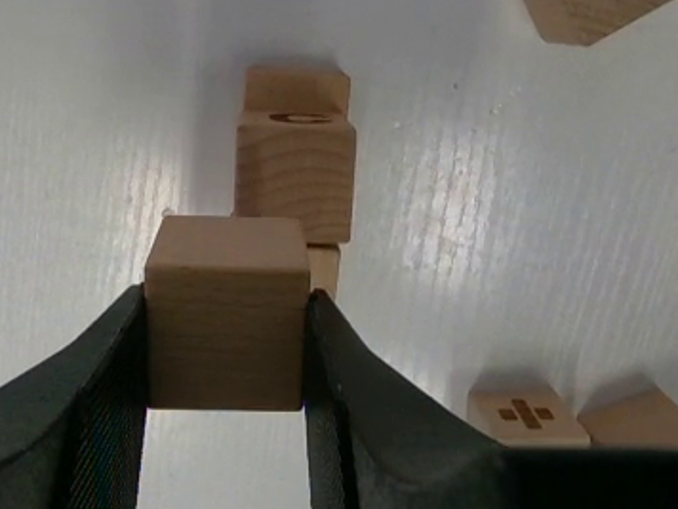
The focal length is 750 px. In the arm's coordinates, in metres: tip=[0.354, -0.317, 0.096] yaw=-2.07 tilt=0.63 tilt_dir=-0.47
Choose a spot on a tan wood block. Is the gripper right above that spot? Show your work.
Tan wood block: pixel (225, 315)
Spot straight below the gripper: (228, 299)
Offset right in the picture ≈ 0.000 m
Offset up in the picture ≈ 0.001 m
Picture right, in the arm's axes = (cos(yaw), sin(yaw)) = (cos(-2.07), sin(-2.07)) = (-0.479, -0.878)
Picture up, in the arm's axes = (-sin(yaw), cos(yaw)) = (0.878, -0.479)
Move = offset right * picture right + offset up * picture up = 0.000 * (-0.479, -0.878) + 0.001 * (0.878, -0.479) = (0.001, 0.000) m
New position = tip + move = (0.354, -0.317) + (0.001, 0.000) = (0.355, -0.317) m
Length of the move = sqrt(0.001^2 + 0.000^2) = 0.001 m
Lined up (within 0.02 m)? 0.001 < 0.02, so yes
